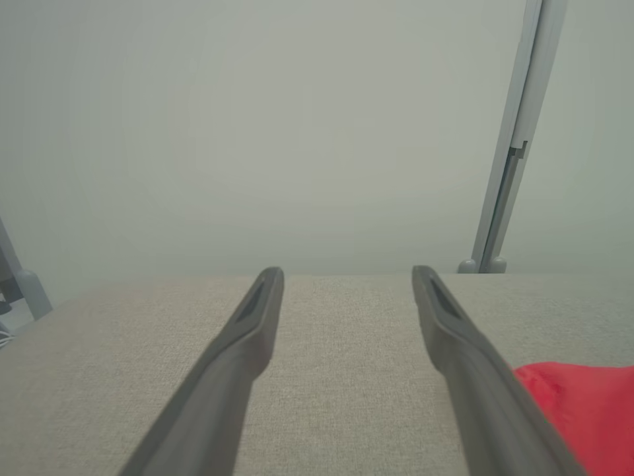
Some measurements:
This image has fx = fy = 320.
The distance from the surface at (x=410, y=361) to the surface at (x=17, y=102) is 29.5 in.
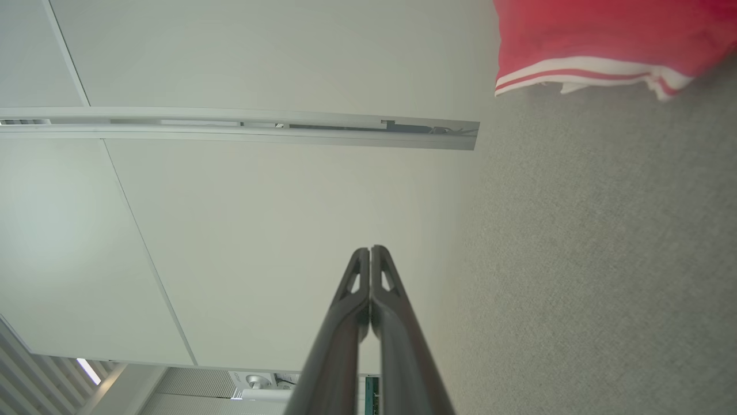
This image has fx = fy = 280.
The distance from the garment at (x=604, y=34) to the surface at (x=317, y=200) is 29.3 in.
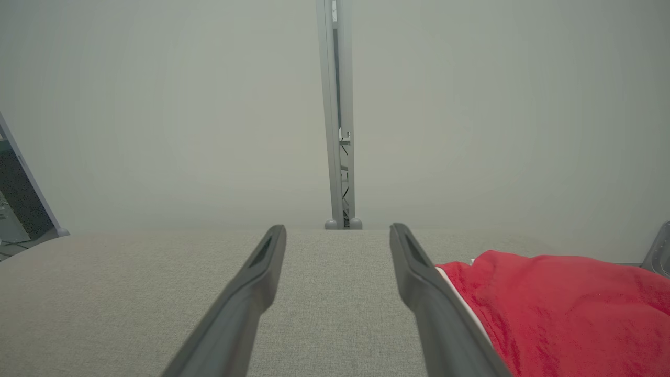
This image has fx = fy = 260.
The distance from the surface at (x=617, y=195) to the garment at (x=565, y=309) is 29.9 in.
